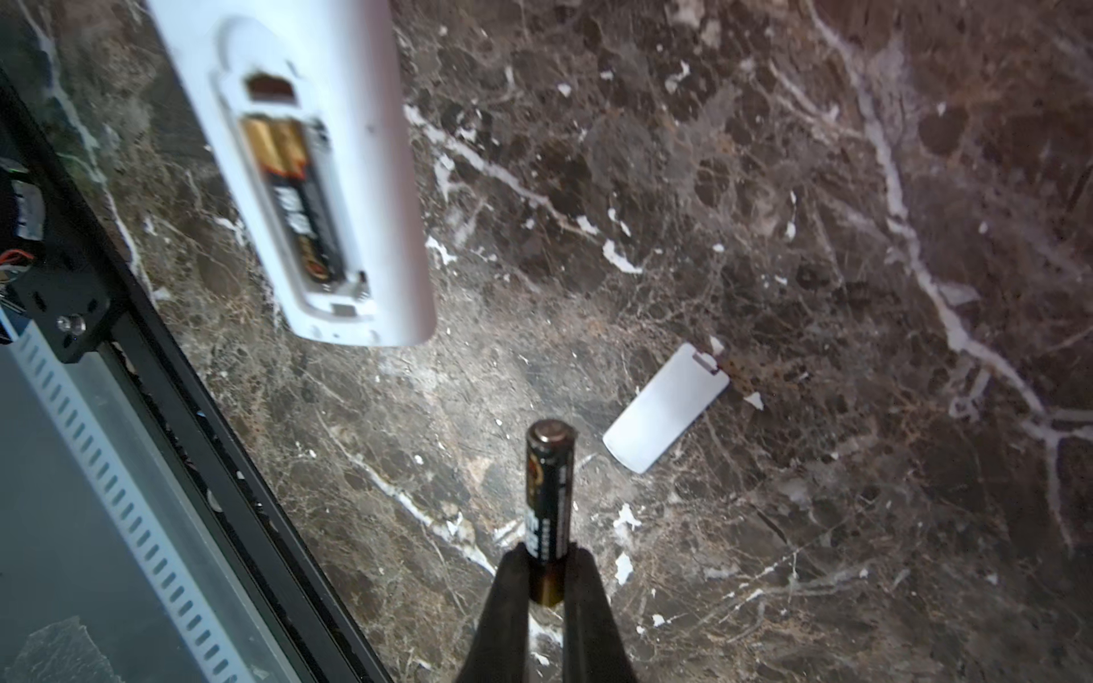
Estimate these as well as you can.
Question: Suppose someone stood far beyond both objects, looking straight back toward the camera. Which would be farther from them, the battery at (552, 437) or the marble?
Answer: the battery

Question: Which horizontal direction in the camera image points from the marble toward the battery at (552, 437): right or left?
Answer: left

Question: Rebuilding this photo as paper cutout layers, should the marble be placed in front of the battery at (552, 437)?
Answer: no

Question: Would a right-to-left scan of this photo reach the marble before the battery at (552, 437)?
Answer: yes

